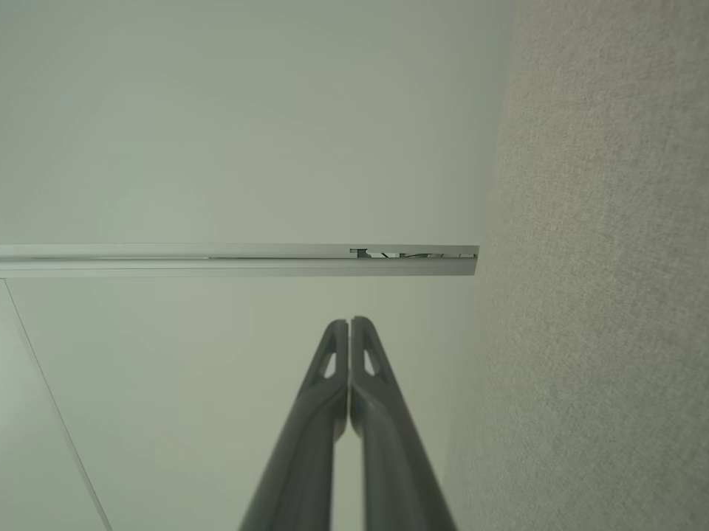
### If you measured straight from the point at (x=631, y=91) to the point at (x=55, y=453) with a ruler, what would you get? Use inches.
About 51.7 in.

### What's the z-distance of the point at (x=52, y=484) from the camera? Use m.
About 0.926 m.

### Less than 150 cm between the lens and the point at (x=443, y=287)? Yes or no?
Yes.

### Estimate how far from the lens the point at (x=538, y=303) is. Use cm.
About 26.9 cm.

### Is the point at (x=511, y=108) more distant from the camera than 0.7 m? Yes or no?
No.

